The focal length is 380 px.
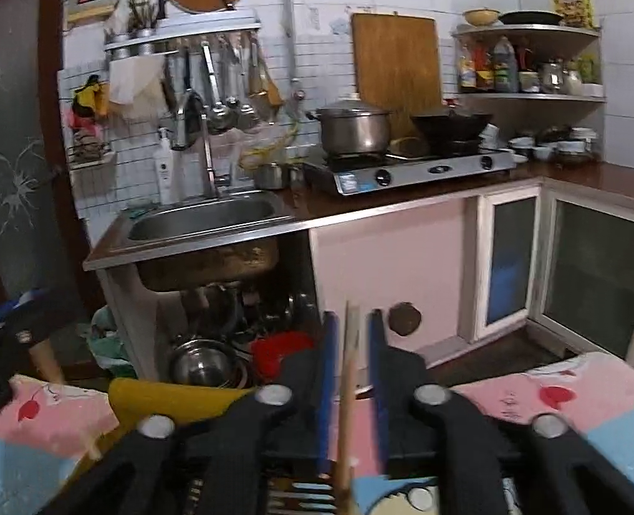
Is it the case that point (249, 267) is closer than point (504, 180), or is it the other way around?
point (249, 267)

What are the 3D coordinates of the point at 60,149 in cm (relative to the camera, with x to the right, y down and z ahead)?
(-101.5, -38.7, 121.3)

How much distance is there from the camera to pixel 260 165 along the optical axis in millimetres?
1417

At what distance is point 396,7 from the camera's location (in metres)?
1.41

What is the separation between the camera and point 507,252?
1.29 metres

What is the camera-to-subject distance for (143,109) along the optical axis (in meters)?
1.16

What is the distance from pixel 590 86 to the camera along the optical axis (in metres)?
1.27

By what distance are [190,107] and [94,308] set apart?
95.4 cm

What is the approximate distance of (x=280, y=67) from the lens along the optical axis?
4.486ft

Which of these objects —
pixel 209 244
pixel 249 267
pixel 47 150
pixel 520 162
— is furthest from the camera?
pixel 520 162

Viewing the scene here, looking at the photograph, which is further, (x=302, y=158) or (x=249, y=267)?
(x=302, y=158)

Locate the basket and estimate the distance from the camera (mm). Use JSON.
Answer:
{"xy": [149, 398], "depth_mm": 173}

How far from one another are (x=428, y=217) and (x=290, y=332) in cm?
62.1

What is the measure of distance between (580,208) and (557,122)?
0.77m

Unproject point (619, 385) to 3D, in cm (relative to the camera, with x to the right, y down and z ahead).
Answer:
(29.1, 13.7, 27.5)

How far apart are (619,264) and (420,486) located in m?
1.17

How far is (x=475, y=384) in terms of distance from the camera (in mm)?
357

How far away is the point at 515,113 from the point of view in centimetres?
168.9
